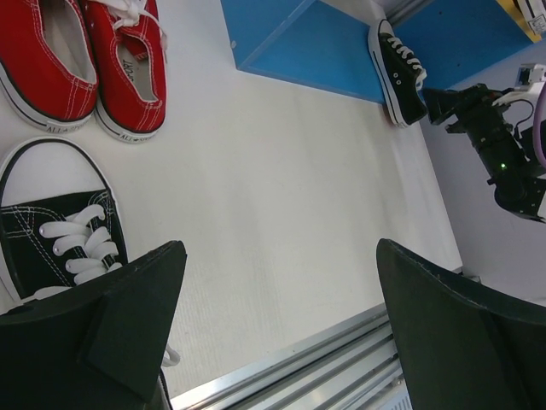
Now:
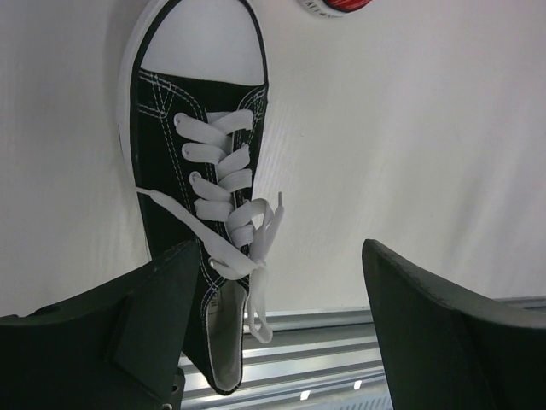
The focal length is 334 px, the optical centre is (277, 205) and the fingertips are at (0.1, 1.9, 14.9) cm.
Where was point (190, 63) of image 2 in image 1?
[41, 190]
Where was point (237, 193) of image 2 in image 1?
[106, 258]
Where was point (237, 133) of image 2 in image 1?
[93, 221]
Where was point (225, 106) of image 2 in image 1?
[78, 208]
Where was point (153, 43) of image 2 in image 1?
[7, 188]
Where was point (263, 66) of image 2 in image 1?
[99, 177]
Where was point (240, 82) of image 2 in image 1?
[84, 190]
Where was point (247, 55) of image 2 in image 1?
[84, 173]
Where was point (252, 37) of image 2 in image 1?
[82, 161]
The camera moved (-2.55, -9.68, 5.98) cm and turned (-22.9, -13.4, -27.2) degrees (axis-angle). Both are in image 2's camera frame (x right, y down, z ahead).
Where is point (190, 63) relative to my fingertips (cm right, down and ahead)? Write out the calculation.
In image 1: (41, 190)
Lens distortion: small
Without the rotation = (41, 190) rotated by (22.9, 13.4, 27.2) degrees = (179, -36)
Shift in y = -36 - 63 = -99 px
Pixels from centre = -36 - 205 = -241 px
Depth = (focal length × move down - pixels from centre × move ahead) / shift = (334 × (-9.68) - (-241) × 5.98) / (-99) = (-3233.12 - (-1441.18)) / (-99) = -1791.94 / (-99) = 18.1 cm
Right of the camera = (x - centre x) × depth / focal length = (190 - 277) × 18.1 / 334 = -4.7 cm
Down from the camera = (y - centre y) × depth / focal length = (63 - 205) × 18.1 / 334 = -7.7 cm
Offset = (right, down, depth) - fingertips = (-4.7, -7.7, 18.1) - (0.1, 1.9, 14.9) = (-4.8, -9.6, 3.2) cm
Between the fingers? no
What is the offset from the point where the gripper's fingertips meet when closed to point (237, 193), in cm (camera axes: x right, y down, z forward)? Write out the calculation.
In image 1: (106, 258)
Lens distortion: small
Without the rotation = (106, 258) rotated by (22.9, 13.4, 27.2) degrees = (213, 63)
Shift in y = 63 - 193 = -130 px
Pixels from centre = 63 - 205 = -142 px
Depth = (focal length × move down - pixels from centre × move ahead) / shift = (334 × (-9.68) - (-142) × 5.98) / (-130) = (-3233.12 - (-849.16)) / (-130) = -2383.96 / (-130) = 18.3 cm
Right of the camera = (x - centre x) × depth / focal length = (237 - 277) × 18.3 / 334 = -2.2 cm
Down from the camera = (y - centre y) × depth / focal length = (193 - 205) × 18.3 / 334 = -0.7 cm
Offset = (right, down, depth) - fingertips = (-2.2, -0.7, 18.3) - (0.1, 1.9, 14.9) = (-2.3, -2.6, 3.4) cm
Between the fingers? no
